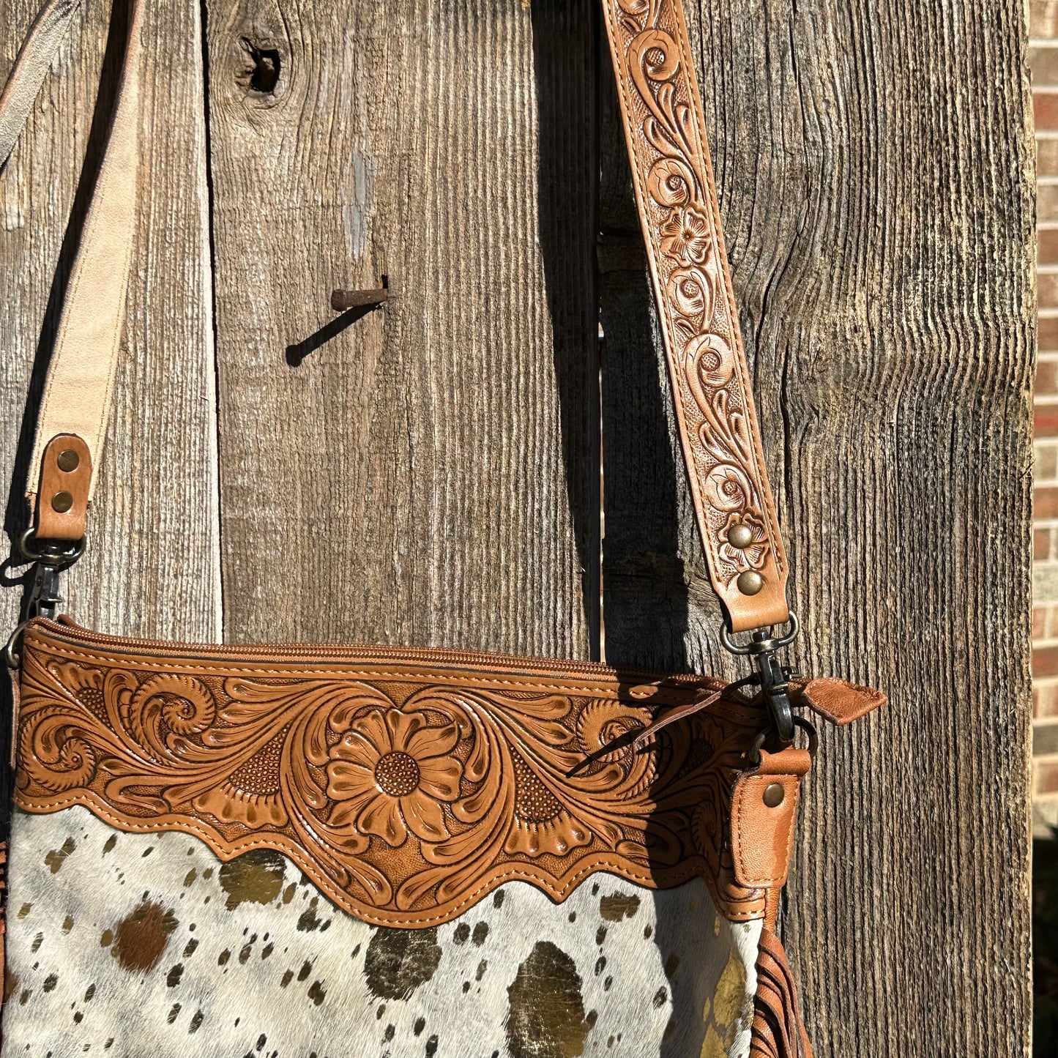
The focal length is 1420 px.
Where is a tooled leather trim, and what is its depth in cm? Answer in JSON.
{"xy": [386, 770], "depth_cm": 54.8}
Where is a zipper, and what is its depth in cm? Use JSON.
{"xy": [370, 649], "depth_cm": 55.3}
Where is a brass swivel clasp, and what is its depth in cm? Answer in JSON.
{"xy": [769, 672], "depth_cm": 51.8}
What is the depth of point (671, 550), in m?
0.575
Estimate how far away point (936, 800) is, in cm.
56.9
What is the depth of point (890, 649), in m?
0.567
